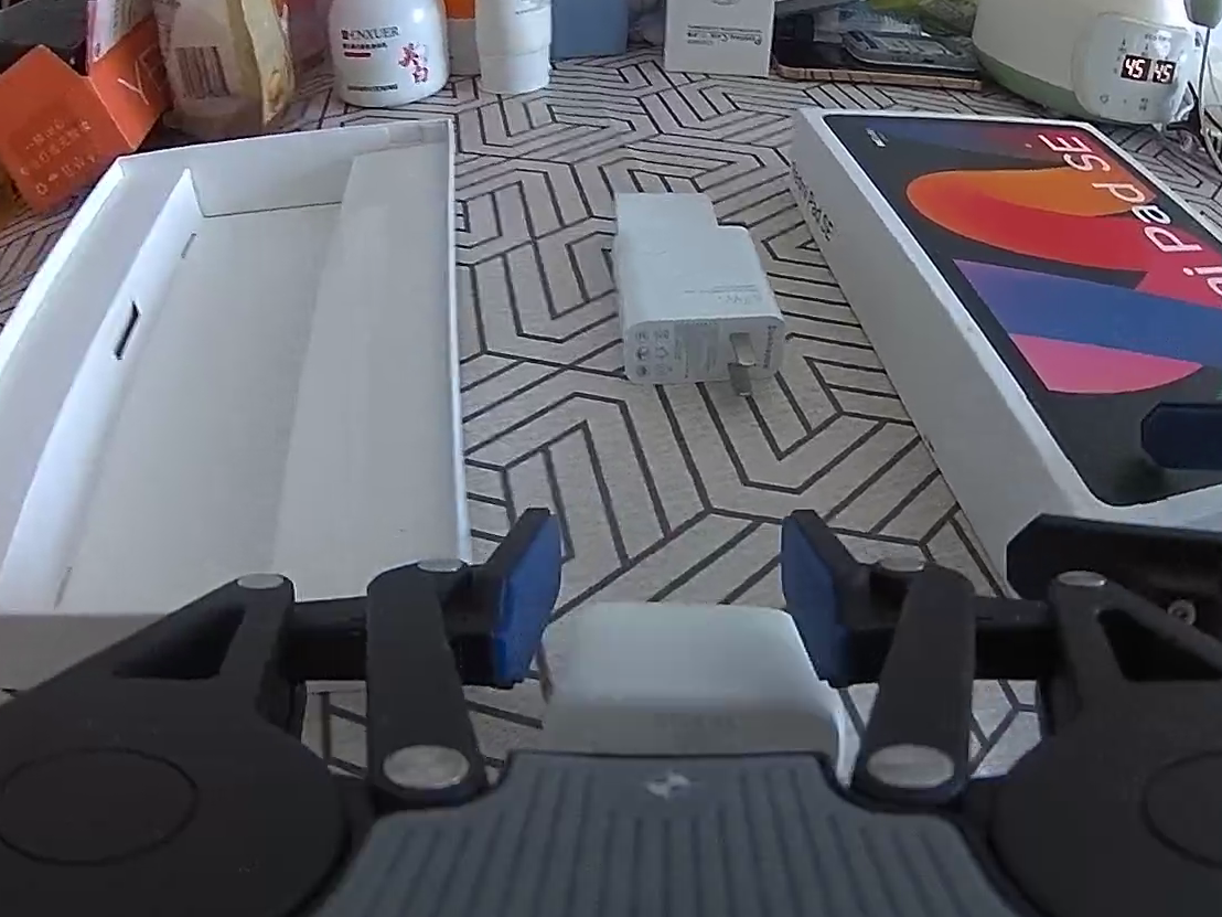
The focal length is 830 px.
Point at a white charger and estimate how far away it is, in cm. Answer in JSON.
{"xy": [699, 313], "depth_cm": 26.8}
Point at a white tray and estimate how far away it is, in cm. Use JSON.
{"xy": [215, 387], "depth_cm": 26.1}
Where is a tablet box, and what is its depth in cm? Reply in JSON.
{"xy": [1030, 294], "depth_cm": 26.3}
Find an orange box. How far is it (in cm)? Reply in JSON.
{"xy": [50, 124], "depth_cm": 34.0}
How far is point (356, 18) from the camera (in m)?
0.442
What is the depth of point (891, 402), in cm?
27.7
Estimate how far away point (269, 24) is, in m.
0.385
